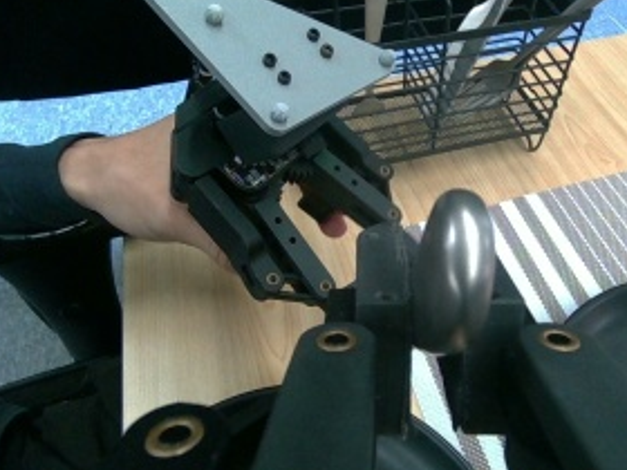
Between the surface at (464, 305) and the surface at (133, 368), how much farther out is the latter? Roughly 255 mm
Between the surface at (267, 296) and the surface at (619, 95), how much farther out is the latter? Roughly 227 mm
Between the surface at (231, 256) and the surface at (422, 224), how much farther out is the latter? Roughly 163 mm
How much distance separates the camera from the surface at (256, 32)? Roughly 169 mm
